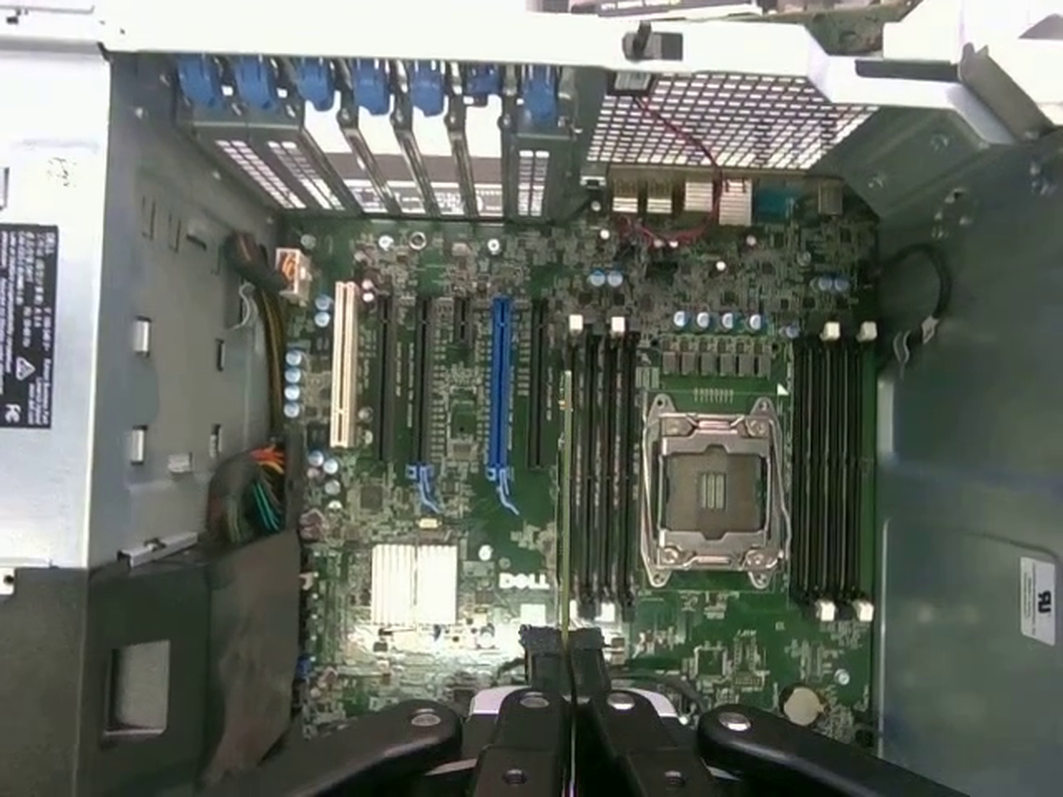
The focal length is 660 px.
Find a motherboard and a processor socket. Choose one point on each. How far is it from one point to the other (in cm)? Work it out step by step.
Motherboard: at (600, 419), depth ~ 35.2 cm
Processor socket: at (715, 507), depth ~ 35.1 cm
Difference across the image ~ 7.8 cm
Depth difference = 35.2 - 35.1 = 0.1 cm
Straight-line distance = sqrt(difference across the image**2 + depth difference**2) = sqrt(7.8**2 + 0.1**2) = 7.8 cm
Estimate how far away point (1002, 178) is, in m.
0.252
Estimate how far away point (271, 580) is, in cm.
28.9
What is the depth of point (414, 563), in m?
0.342
